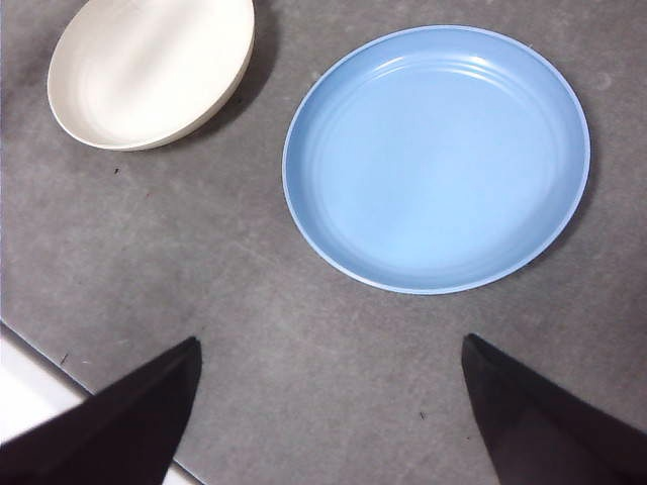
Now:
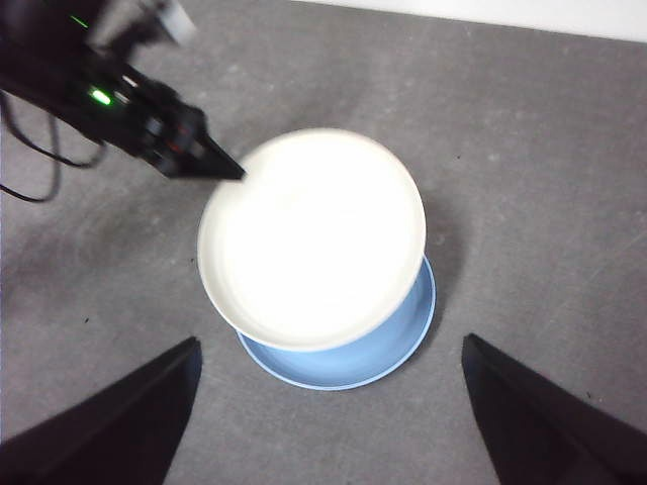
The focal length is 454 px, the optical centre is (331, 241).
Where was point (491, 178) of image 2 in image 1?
out of view
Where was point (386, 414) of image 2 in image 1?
[485, 332]
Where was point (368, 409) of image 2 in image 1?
[459, 322]
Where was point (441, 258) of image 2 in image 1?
[602, 112]
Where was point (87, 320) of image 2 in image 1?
[116, 171]
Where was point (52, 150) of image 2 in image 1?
out of view
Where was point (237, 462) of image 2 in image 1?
[281, 362]
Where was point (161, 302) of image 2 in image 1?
[200, 154]
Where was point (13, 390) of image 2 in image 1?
[38, 246]
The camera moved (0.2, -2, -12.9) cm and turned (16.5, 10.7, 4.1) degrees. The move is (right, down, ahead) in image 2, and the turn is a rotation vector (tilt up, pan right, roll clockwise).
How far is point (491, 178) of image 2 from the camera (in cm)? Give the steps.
Match in image 1: out of view, so can't triangulate
Depth by eye ≈ 53.3 cm
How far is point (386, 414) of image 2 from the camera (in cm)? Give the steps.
Match in image 1: (485, 332)
Lens distortion: small
Corrected for the turn = (485, 332) rotated by (-16.5, -10.7, -4.1) degrees = (416, 463)
Disparity in y = 463 − 414 = 49 px
Pixels from centre = 463 − 241 = 222 px
Depth = (focal length × move down − pixels from centre × move ahead) ÷ disparity = (454 × (-2) − 222 × (-12.9)) ÷ 49 = (-908 − (-2863.8)) ÷ 49 = 1955.8 ÷ 49 = 39.9 cm
